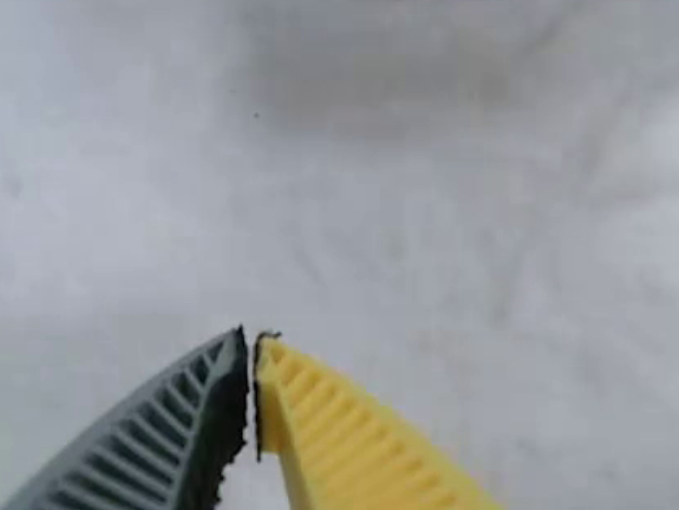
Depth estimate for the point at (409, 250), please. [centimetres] 15.2
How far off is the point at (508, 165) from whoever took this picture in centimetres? 15.2
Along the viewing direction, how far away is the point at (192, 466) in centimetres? 9.8
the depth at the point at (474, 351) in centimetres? 14.9
